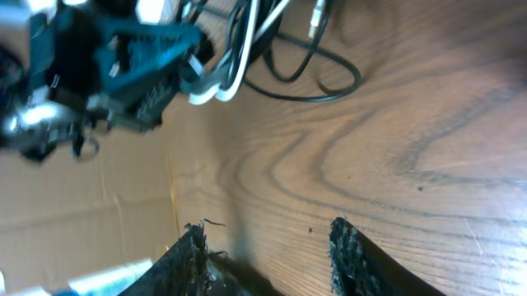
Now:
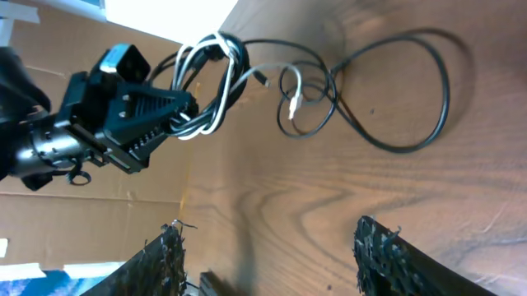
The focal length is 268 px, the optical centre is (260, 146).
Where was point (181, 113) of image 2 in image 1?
moved
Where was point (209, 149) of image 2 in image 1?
[182, 134]
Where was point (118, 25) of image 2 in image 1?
hidden
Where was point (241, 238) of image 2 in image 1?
[228, 210]
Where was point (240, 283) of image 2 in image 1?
[237, 253]
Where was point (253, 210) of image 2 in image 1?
[231, 179]
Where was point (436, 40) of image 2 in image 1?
out of view
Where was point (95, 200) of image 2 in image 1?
[82, 213]
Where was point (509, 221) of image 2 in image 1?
[449, 107]
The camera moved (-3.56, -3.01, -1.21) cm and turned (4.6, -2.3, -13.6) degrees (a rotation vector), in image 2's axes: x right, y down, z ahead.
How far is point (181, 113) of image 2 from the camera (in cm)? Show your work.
Same point in image 1: it moved, so can't triangulate
Estimated depth ≈ 24.8 cm
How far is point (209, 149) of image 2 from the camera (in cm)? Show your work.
Same point in image 1: (182, 134)
Lens distortion: small
Corrected for the turn = (182, 134) rotated by (-4.6, 2.3, 13.6) degrees = (196, 139)
Disparity in x = 196 - 209 = -13 px
Pixels from centre = 196 - 260 = -64 px
Depth = (focal length × move right - pixels from centre × move ahead) / disparity = (268 × (-3.56) - (-64) × (-1.21)) / (-13) = (-954.08 - 77.44) / (-13) = -1031.52 / (-13) = 79.3 cm
